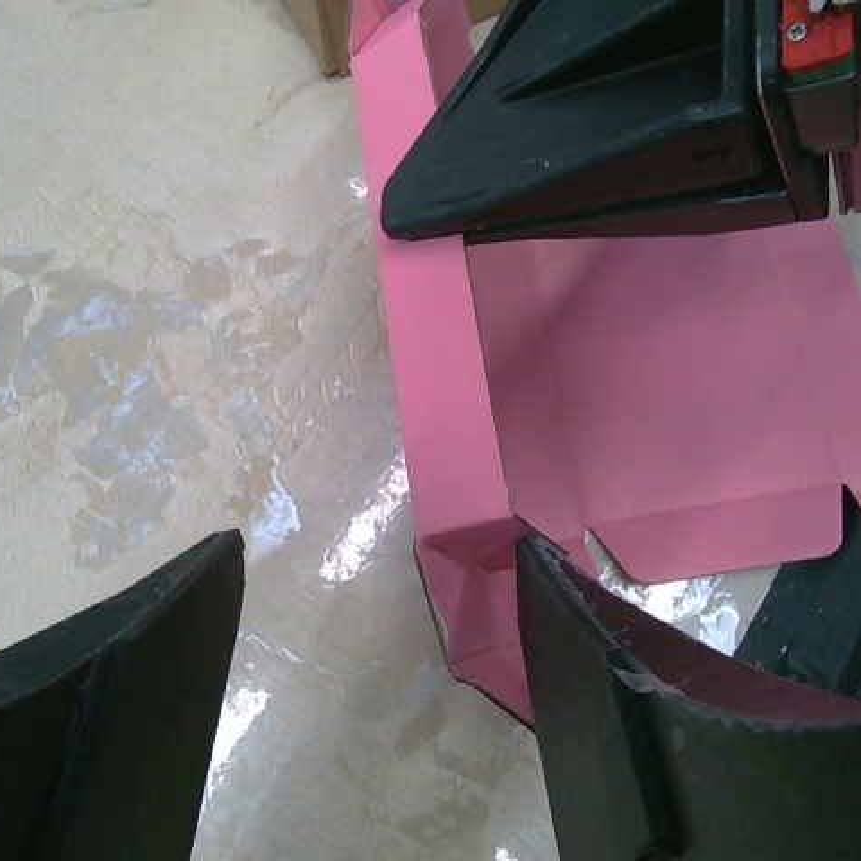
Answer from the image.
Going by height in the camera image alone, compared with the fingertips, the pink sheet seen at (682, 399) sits higher.
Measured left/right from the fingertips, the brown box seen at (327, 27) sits 2.2 centimeters left.
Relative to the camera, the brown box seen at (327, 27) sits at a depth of 24.5 centimeters.
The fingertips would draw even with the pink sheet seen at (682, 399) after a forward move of 7.9 centimeters.
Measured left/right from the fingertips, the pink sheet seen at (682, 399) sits 9.5 centimeters right.
